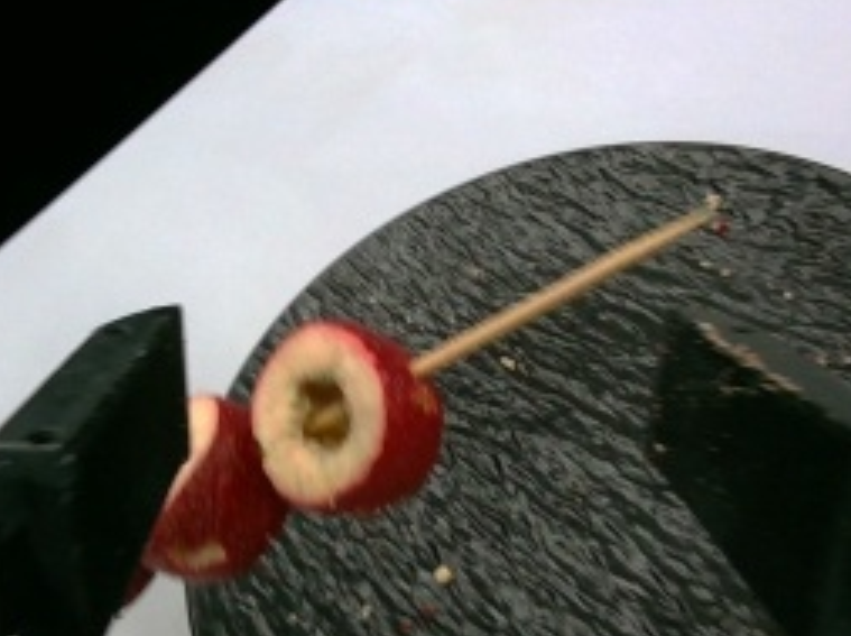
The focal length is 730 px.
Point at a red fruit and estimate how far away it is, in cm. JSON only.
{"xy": [348, 415], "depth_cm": 11.1}
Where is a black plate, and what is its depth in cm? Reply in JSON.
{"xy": [593, 620], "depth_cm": 15.8}
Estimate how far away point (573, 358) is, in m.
0.207
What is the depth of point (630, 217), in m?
0.225
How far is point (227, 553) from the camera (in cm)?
11.8
